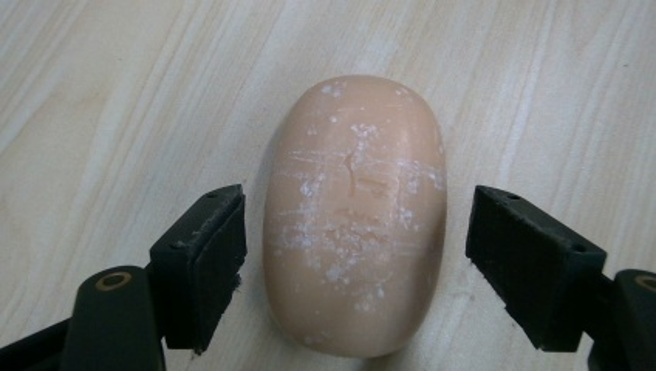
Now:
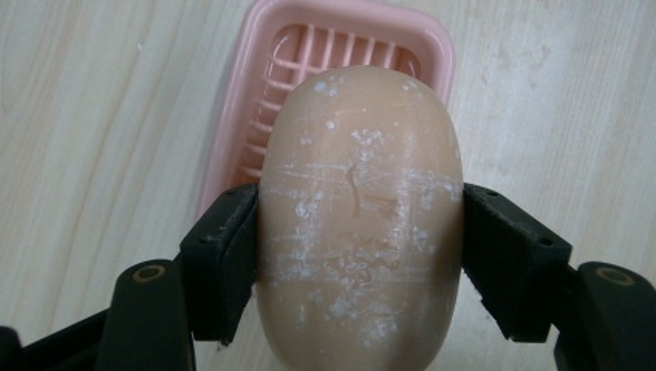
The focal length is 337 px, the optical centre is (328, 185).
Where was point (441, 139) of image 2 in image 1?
moved
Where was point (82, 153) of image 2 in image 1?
out of view
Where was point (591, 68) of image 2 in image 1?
out of view
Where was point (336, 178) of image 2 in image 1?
moved
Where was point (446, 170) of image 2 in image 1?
moved
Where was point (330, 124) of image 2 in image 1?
moved
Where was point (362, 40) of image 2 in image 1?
out of view
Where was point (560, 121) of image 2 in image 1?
out of view
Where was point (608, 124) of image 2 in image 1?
out of view
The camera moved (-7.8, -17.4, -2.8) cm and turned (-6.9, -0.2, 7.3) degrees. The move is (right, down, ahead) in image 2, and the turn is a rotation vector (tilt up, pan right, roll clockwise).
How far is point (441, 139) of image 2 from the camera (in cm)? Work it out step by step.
In image 1: it moved, so can't triangulate
Depth by eye: about 8.6 cm
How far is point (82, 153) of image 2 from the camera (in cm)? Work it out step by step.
In image 1: out of view, so can't triangulate
Depth by eye: about 16.2 cm
